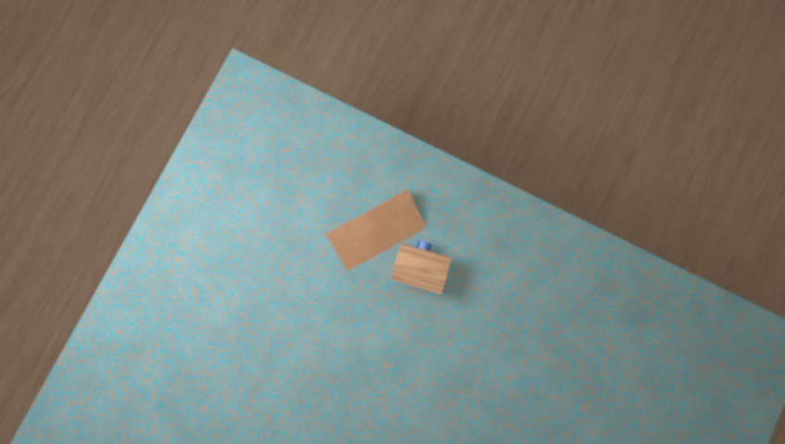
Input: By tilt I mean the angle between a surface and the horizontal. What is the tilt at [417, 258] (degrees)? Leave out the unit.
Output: 0
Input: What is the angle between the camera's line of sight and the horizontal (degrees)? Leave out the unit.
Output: 84
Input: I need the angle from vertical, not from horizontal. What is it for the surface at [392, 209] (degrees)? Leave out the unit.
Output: 62
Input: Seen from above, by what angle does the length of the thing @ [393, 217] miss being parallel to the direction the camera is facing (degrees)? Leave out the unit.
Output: 64
